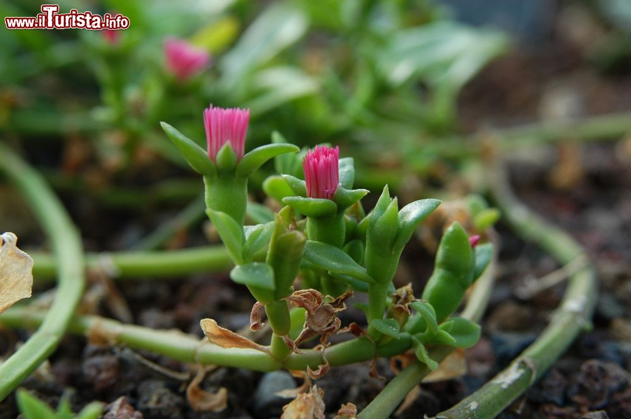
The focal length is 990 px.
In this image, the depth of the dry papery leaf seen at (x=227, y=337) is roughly 20 cm.
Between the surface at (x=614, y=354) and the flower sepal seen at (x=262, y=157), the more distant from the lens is the surface at (x=614, y=354).
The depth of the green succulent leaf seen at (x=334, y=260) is 19 cm.
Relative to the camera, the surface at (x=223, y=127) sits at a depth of 18 cm.
